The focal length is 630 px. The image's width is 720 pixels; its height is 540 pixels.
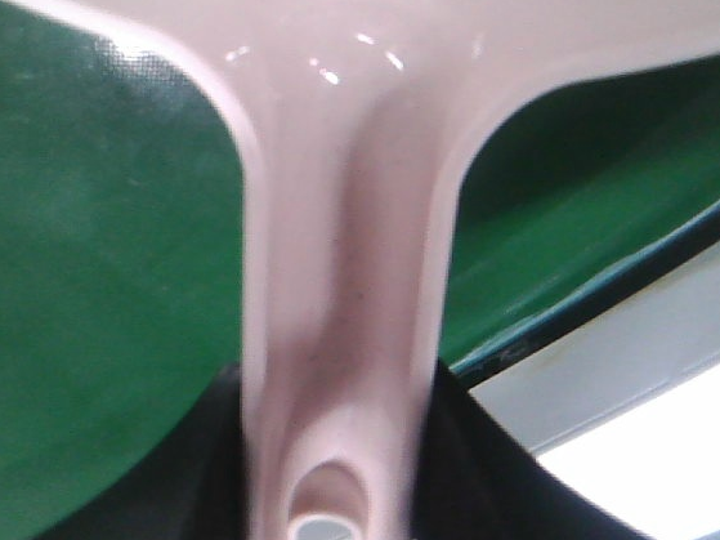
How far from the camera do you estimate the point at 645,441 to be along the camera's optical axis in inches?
6.33

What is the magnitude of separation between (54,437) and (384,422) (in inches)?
7.29

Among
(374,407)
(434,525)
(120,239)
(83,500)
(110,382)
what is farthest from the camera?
(83,500)

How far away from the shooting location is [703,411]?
154 millimetres

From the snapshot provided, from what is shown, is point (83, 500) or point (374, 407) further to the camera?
point (83, 500)

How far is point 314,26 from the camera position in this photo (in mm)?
111

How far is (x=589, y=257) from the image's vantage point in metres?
0.178

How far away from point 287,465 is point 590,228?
12.2 centimetres

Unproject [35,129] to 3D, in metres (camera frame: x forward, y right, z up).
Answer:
(0.158, -0.083, 0.036)

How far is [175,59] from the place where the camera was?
0.460ft

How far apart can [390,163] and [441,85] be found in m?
0.018

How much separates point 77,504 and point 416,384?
0.701 ft

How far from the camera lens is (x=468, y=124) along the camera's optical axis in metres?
0.107

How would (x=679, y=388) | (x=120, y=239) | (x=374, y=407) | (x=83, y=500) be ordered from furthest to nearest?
(x=83, y=500), (x=120, y=239), (x=679, y=388), (x=374, y=407)

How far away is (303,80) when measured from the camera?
0.105 m

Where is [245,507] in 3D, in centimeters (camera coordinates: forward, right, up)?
(7.2, -1.3, -2.6)

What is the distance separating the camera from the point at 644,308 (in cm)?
16.7

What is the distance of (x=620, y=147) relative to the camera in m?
0.159

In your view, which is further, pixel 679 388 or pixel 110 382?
pixel 110 382

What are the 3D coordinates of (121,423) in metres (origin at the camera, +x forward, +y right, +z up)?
(0.226, -0.085, -0.055)

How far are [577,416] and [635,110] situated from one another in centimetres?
7.6

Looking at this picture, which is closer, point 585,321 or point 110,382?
point 585,321

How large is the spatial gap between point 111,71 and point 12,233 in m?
0.062
